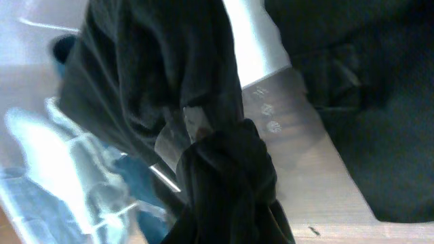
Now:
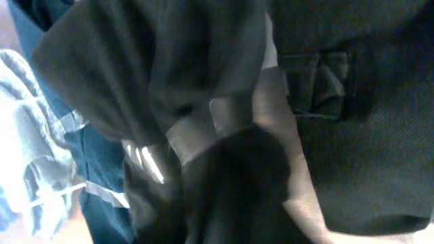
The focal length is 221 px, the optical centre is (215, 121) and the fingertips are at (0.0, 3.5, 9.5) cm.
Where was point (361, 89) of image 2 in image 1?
[374, 77]
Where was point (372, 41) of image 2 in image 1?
[376, 27]
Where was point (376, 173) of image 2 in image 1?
[412, 159]
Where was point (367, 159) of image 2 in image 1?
[398, 145]
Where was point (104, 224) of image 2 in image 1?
[160, 238]
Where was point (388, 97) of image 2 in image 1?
[403, 81]
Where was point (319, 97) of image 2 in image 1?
[336, 90]
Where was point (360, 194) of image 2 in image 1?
[401, 181]
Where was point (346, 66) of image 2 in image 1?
[356, 56]
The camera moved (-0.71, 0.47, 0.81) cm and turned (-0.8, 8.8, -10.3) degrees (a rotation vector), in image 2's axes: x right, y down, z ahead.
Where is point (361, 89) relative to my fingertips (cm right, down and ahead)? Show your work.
In image 1: (374, 77)
Lens distortion: small
Corrected for the turn = (374, 77) rotated by (0.8, -8.8, 10.3) degrees = (333, 102)
Shift in x = 333 - 361 = -28 px
Pixels from centre = 333 - 215 = 118 px
Depth = (focal length × move right - pixels from centre × move ahead) / shift = (221 × (-0.71) - 118 × 0.81) / (-28) = (-156.91 - 95.58) / (-28) = -252.49 / (-28) = 9.0 cm
Right of the camera = (x - centre x) × depth / focal length = (361 - 215) × 9.0 / 221 = 5.9 cm
Down from the camera = (y - centre y) × depth / focal length = (89 - 121) × 9.0 / 221 = -1.3 cm
Offset = (right, down, depth) - fingertips = (5.9, -1.3, 9.0) - (0.0, 3.5, 9.5) = (5.9, -4.8, -0.5) cm
Is that point where the fingertips would close? no
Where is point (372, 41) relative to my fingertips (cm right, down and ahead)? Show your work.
In image 1: (376, 27)
Lens distortion: small
Corrected for the turn = (376, 27) rotated by (0.8, -8.8, 10.3) degrees = (342, 57)
Shift in x = 342 - 372 = -30 px
Pixels from centre = 342 - 215 = 127 px
Depth = (focal length × move right - pixels from centre × move ahead) / shift = (221 × (-0.71) - 127 × 0.81) / (-30) = (-156.91 - 102.87) / (-30) = -259.78 / (-30) = 8.7 cm
Right of the camera ≈ 6.3 cm
Down from the camera ≈ -3.2 cm
Offset = (right, down, depth) - fingertips = (6.3, -3.2, 8.7) - (0.0, 3.5, 9.5) = (6.3, -6.7, -0.8) cm
Is that point where the fingertips would close? no
